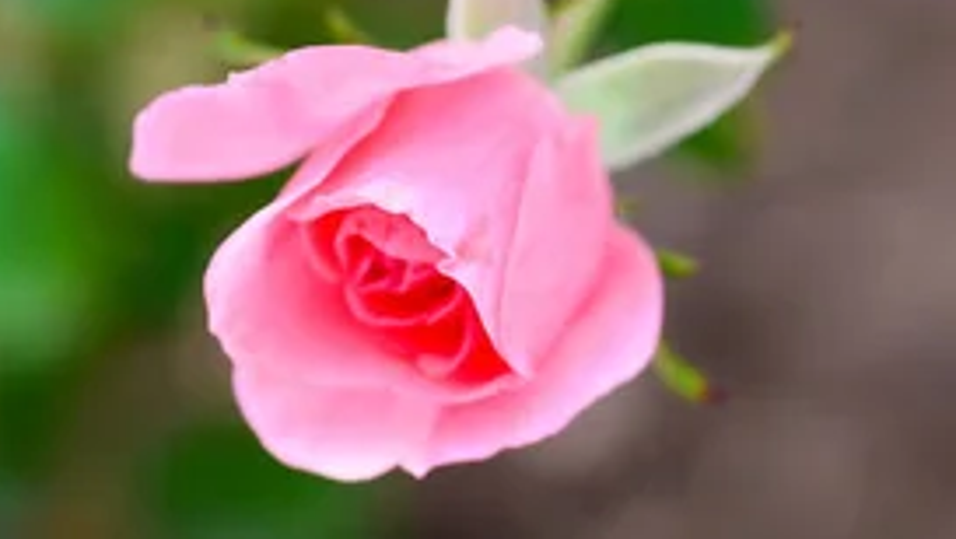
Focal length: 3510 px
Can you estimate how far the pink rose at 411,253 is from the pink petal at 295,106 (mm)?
approx. 16 millimetres

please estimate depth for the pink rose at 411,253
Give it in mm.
approx. 302 millimetres

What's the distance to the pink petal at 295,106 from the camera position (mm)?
approx. 299 millimetres

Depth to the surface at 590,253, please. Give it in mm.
approx. 307 millimetres

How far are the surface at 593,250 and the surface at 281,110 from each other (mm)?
approx. 31 millimetres

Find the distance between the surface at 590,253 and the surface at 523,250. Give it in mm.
approx. 9 millimetres

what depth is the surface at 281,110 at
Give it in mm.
approx. 299 millimetres

